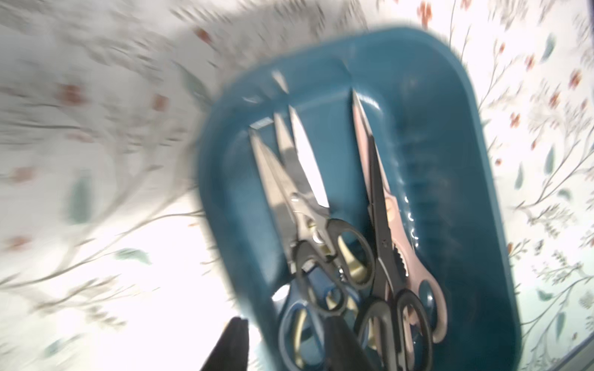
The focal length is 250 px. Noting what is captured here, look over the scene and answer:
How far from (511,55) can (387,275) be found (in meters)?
0.23

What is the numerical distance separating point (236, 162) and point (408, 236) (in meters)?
0.15

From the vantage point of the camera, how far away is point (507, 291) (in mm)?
170

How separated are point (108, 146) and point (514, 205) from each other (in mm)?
354

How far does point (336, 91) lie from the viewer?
0.19m

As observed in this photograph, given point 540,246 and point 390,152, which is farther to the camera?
point 540,246

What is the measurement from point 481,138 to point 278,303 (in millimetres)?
161

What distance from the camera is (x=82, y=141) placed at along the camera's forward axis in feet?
0.47

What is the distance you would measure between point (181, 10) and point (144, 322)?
0.631 ft

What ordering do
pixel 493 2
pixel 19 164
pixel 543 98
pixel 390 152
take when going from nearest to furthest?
pixel 19 164 < pixel 390 152 < pixel 493 2 < pixel 543 98

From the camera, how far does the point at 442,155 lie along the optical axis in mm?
174

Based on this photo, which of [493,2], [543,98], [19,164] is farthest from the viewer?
[543,98]

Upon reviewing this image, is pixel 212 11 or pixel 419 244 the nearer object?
pixel 212 11

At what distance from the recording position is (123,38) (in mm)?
147

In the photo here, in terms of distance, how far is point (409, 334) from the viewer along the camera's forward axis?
192mm

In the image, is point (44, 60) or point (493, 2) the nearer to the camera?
point (44, 60)

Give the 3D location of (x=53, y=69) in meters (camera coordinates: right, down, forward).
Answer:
(-0.141, -0.063, 0.137)

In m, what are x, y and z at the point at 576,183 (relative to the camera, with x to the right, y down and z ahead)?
(0.303, -0.002, 0.291)

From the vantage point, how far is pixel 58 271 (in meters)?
0.14

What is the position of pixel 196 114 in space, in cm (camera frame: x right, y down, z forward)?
(-6.7, -4.4, 16.3)

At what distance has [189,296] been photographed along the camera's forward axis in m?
0.17

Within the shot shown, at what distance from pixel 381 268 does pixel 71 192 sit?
0.21 metres

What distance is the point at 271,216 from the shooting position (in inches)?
6.89
